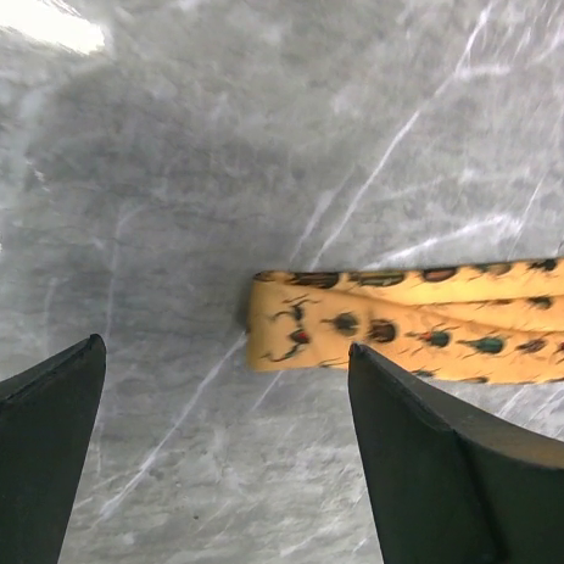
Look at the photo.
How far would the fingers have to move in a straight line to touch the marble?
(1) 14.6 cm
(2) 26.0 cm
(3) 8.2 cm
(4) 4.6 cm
3
